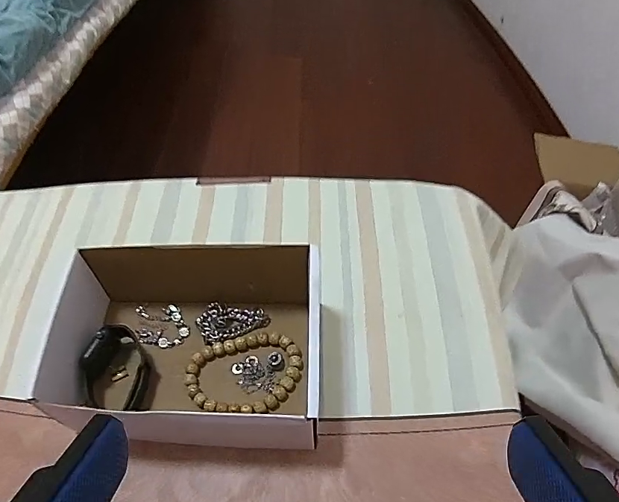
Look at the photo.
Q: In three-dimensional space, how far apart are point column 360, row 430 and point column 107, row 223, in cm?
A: ~30.4 cm
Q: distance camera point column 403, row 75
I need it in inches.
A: ~56.0 in
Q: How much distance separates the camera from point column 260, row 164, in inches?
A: ~44.7 in
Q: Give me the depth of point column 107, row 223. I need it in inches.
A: ~16.6 in
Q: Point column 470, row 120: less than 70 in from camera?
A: yes
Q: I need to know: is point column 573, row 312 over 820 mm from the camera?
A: no
